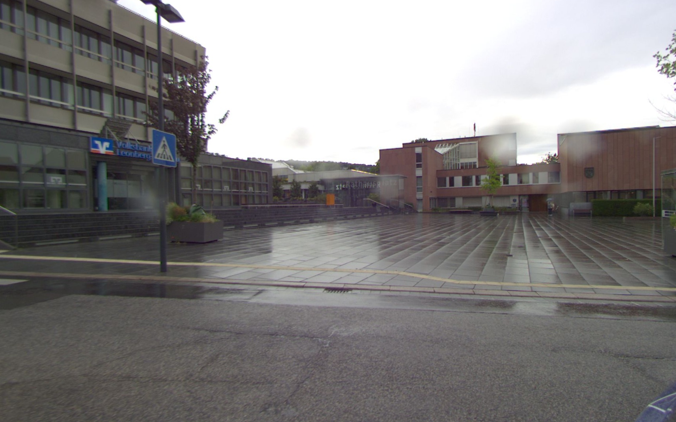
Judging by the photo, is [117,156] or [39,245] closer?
[39,245]

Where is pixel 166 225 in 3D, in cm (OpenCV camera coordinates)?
(-605, 48, 1393)

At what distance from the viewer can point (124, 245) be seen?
1325 centimetres

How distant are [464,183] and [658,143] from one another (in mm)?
24643

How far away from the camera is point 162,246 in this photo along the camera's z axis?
13017mm

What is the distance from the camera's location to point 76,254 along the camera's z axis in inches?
431

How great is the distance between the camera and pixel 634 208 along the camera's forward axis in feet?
139

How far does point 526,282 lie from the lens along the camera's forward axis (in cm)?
805

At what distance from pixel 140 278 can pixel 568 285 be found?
8.85 meters

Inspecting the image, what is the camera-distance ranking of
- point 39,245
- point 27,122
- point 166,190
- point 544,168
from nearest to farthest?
1. point 39,245
2. point 27,122
3. point 166,190
4. point 544,168

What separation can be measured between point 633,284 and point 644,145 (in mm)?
46746

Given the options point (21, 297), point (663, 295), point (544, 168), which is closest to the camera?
point (21, 297)

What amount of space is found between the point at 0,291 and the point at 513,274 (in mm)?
10251

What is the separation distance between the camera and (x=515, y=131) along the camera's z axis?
67499 mm

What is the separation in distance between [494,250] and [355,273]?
6427 mm

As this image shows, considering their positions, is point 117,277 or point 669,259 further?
point 669,259

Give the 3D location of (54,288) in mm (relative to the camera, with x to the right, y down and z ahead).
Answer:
(-5321, 1406, 7470)

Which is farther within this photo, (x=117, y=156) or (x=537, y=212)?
(x=537, y=212)

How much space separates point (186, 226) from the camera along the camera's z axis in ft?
45.7

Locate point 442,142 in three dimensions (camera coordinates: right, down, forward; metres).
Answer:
(19.58, -12.40, 73.01)

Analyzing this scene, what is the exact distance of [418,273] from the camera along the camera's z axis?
8.99 metres

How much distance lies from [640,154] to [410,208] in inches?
1088

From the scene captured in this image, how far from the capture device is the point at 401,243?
14550 millimetres
